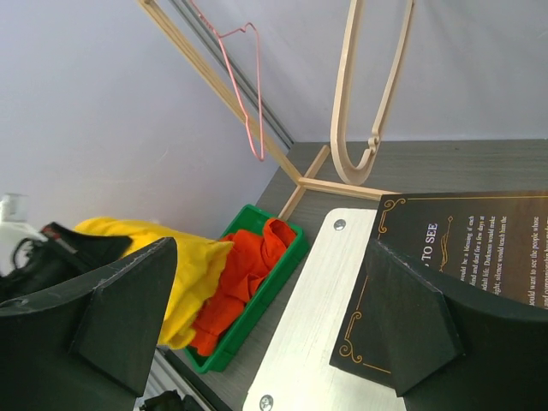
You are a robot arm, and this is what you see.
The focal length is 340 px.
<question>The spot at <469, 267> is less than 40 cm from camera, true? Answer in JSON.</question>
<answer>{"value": true}</answer>
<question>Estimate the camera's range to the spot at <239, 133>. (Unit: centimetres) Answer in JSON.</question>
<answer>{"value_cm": 97.4}</answer>
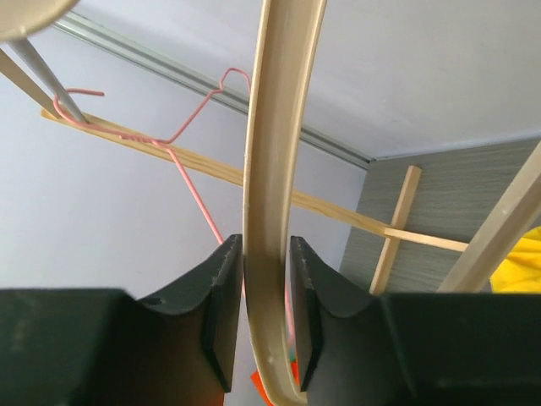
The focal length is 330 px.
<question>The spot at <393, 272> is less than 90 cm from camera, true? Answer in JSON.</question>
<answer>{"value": true}</answer>
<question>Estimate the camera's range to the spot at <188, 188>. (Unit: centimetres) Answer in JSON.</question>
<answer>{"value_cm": 66.8}</answer>
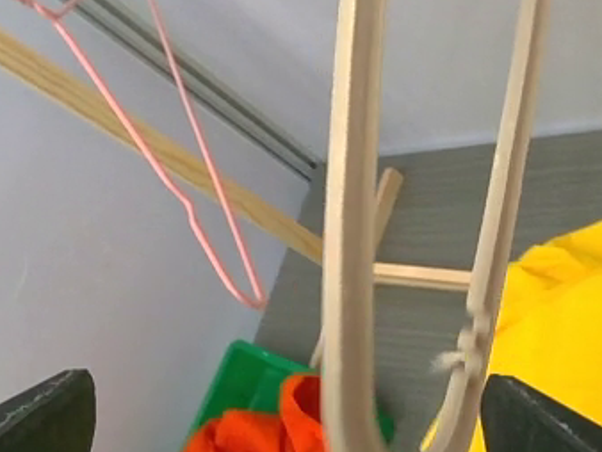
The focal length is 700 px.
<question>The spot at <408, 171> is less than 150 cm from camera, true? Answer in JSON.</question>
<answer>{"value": true}</answer>
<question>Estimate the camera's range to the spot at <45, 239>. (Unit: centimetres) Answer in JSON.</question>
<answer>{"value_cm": 76.6}</answer>
